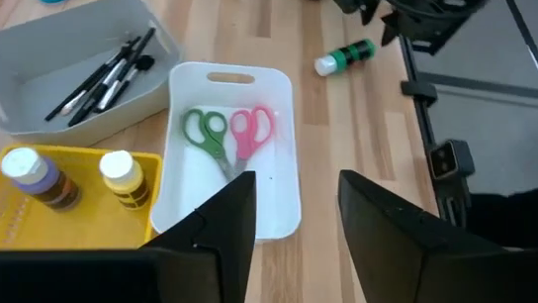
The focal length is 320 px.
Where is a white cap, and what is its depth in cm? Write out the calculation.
Position in the image: (24, 165)
Endpoints: (17, 181), (33, 149)
Span in pixels = sqrt((33 - 17)^2 + (181 - 149)^2) = 36 px
True span ≈ 2.8 cm
Distance = focal length * true span / span in pixels = 320 * 2.8 / 36 = 24.9 cm
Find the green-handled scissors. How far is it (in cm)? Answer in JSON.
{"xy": [210, 144], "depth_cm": 40.4}
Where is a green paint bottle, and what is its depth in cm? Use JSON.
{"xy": [331, 63], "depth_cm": 47.6}
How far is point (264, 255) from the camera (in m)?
0.358
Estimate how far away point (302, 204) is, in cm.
39.6
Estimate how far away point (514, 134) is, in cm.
161.0
